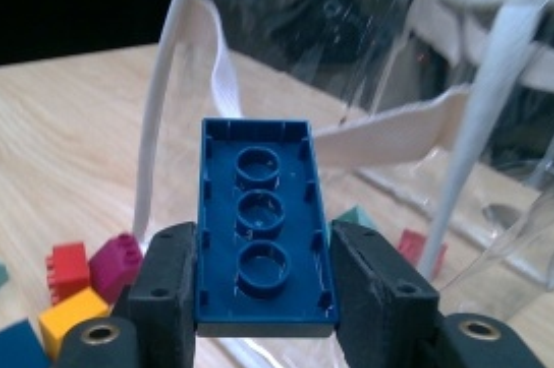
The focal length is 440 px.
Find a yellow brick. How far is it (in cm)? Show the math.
Pixel: (86, 305)
Edges: (43, 340), (97, 294)
Span in pixels = √((97 − 43)² + (340 − 294)²) = 71 px
Actual span ≈ 3.6 cm
Distance from the camera = focal length × actual span / span in pixels = 440 × 3.6 / 71 = 22.3 cm
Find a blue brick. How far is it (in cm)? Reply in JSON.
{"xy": [7, 358], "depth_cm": 21.6}
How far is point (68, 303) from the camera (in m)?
0.24
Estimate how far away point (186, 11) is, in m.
0.22
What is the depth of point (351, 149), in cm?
16.6
